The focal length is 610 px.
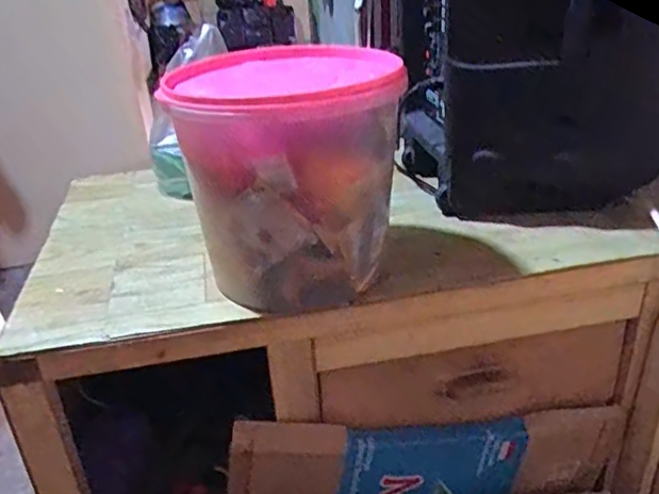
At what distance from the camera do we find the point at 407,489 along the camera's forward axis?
0.786 m

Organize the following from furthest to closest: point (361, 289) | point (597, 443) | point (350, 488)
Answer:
1. point (597, 443)
2. point (350, 488)
3. point (361, 289)

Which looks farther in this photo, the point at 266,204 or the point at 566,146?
the point at 566,146

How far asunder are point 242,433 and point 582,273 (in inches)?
17.65

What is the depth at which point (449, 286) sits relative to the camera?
0.712 metres

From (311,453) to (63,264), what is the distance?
0.414 metres

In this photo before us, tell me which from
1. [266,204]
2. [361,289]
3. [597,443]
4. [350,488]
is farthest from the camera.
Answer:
[597,443]

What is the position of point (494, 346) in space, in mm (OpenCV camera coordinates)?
(204, 123, 757)

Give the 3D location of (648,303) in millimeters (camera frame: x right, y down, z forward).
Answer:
(411, 73, 790)

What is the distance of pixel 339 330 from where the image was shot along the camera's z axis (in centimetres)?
70.8

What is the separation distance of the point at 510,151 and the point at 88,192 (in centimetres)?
72.9

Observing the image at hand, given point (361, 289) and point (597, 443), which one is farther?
point (597, 443)

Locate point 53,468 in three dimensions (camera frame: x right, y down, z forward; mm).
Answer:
(-300, 241, 666)

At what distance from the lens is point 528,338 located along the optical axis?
2.514 ft

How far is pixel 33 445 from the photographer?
0.630 metres

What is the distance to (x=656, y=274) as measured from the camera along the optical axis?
0.766 meters

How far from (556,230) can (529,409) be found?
245mm

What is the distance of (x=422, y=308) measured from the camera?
0.714 m

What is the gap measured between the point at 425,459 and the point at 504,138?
435mm

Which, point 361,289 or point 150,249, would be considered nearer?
point 361,289

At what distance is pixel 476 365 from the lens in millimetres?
761

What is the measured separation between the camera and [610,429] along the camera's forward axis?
84.0 centimetres

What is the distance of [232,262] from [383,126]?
0.217 m
